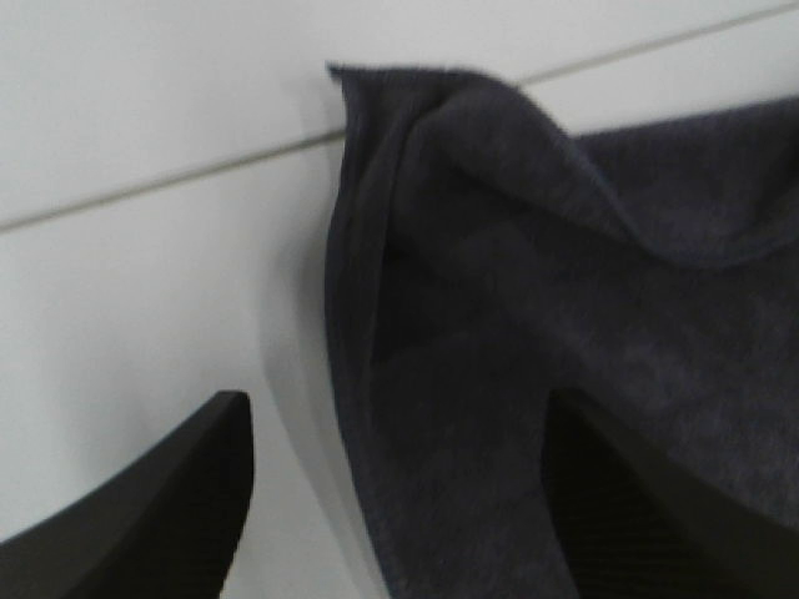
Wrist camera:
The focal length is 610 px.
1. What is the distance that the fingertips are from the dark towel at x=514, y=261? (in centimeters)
10.6 centimeters.
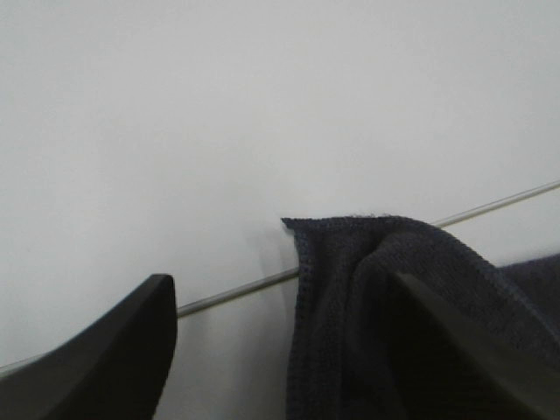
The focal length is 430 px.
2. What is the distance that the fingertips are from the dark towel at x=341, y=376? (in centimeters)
5.2 centimeters.
